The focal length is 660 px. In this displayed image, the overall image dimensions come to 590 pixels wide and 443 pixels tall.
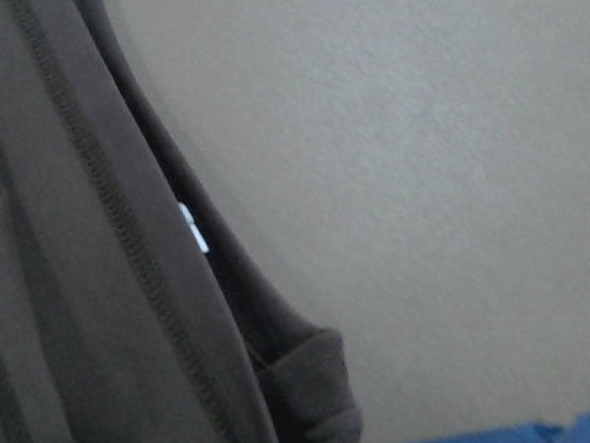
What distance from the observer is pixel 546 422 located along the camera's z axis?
17.9 centimetres

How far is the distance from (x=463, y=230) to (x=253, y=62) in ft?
0.30

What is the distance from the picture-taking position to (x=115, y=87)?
205 millimetres

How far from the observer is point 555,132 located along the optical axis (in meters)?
0.22

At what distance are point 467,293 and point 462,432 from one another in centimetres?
3.9

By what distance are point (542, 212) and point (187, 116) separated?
0.12 metres

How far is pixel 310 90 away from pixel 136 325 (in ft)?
0.33

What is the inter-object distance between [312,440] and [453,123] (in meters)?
0.11

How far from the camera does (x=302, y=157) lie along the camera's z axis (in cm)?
21.3

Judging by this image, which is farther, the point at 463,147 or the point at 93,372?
the point at 463,147

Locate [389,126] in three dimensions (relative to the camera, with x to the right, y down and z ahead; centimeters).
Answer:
(3.0, -3.0, 21.8)

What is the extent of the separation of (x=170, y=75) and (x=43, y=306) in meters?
0.09

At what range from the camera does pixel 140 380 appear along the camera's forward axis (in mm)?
165

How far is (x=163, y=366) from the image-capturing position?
0.17m

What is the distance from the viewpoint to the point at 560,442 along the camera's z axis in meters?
0.18

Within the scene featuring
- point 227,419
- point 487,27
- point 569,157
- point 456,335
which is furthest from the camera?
point 487,27

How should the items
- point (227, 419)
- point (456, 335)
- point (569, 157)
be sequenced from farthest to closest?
point (569, 157) → point (456, 335) → point (227, 419)

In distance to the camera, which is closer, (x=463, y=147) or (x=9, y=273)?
(x=9, y=273)

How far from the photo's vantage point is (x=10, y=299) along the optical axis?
0.585 feet

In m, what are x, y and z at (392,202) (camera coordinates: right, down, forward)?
(0.030, -0.006, 0.206)

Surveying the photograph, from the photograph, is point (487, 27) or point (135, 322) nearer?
point (135, 322)

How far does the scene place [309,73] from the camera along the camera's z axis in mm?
227

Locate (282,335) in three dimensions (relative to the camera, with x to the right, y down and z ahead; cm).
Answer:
(-0.4, 3.2, 18.7)
